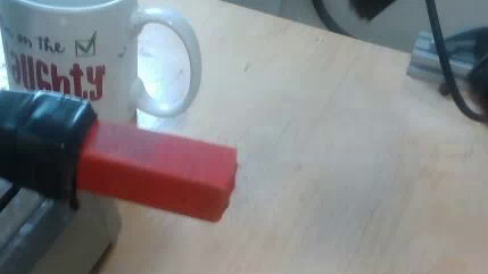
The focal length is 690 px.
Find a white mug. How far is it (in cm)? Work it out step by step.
Pixel: (72, 18)
Endpoints: (1, 32), (193, 32)
Size in the image = 193 - 1 = 192 px
Real size ≈ 11.2 cm
Depth = focal length × real size / size in the image = 690 × 11.2 / 192 = 40.2 cm
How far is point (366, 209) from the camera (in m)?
0.429
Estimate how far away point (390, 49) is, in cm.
58.0
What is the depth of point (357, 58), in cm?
56.4
